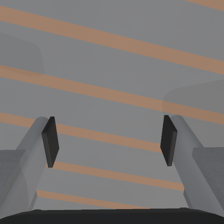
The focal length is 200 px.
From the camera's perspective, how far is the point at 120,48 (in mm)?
149

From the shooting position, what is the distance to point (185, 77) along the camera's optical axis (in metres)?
0.160

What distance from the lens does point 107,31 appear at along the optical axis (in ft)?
0.473

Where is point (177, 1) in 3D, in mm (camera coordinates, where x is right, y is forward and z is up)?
(44, 137, 76)

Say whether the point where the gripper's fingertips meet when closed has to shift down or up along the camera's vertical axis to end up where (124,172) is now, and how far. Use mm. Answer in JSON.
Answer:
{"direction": "down", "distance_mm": 48}

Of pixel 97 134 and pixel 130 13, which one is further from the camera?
pixel 97 134

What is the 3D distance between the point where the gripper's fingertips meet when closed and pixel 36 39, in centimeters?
8.8

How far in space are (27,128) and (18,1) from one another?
10.0 cm

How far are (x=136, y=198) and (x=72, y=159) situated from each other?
0.082 meters

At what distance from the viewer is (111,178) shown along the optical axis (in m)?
0.202

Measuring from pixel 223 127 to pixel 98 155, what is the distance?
116 millimetres

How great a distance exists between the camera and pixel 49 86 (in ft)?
0.526

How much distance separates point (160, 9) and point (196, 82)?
63 millimetres

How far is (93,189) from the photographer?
0.682ft

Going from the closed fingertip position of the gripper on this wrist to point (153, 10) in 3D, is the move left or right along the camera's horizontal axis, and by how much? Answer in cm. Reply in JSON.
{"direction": "right", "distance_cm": 3.0}

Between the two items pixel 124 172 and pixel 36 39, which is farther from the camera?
pixel 124 172

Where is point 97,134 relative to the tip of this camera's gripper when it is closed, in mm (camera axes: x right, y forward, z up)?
(-12, 59, -8)

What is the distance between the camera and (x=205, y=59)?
15.4 centimetres

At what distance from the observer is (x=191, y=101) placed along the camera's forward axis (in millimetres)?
168

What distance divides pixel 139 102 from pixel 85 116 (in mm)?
48

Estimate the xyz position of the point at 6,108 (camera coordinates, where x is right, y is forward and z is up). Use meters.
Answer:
(-0.089, 0.168, 0.003)

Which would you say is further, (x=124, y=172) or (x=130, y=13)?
(x=124, y=172)

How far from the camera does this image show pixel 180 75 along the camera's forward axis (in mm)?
159

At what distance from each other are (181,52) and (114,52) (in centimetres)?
5.1

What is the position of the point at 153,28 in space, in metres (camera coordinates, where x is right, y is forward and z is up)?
(0.030, 0.144, 0.060)
